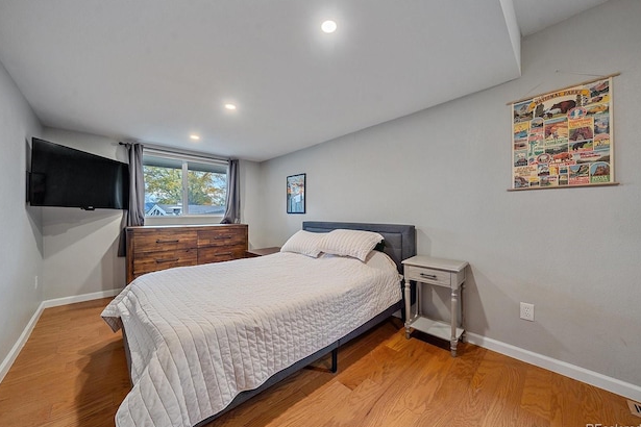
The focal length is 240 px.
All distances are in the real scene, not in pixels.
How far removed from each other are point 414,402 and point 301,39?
93.1 inches

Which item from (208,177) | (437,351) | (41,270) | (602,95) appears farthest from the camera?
(208,177)

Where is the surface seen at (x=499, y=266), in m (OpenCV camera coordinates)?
(1.51, 0.45, 2.03)

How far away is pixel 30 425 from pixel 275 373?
1.38 m

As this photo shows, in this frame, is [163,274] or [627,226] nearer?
[627,226]

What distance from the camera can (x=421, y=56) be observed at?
1.67 meters

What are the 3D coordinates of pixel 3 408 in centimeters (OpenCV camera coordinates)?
(-191, 118, 144)

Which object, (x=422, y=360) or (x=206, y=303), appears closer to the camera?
(x=206, y=303)

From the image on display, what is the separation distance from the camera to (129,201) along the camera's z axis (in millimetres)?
3464

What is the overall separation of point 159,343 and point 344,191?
2.64 m

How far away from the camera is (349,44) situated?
1.54 metres

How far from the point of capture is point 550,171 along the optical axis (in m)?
1.79

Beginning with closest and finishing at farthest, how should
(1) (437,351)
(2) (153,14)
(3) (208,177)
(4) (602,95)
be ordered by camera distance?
(2) (153,14)
(4) (602,95)
(1) (437,351)
(3) (208,177)

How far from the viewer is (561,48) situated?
1.74 meters

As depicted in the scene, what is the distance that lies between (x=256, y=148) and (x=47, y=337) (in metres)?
3.18

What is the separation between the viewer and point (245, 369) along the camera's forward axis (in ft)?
4.11

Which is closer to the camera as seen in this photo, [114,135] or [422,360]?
[422,360]

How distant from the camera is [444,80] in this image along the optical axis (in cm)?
196

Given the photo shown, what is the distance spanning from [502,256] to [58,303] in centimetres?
505

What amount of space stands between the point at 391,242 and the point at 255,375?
187cm

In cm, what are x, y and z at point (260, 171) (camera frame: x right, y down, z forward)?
(-125, -86, 494)

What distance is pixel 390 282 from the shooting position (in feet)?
7.56

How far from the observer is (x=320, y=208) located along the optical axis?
3688 millimetres
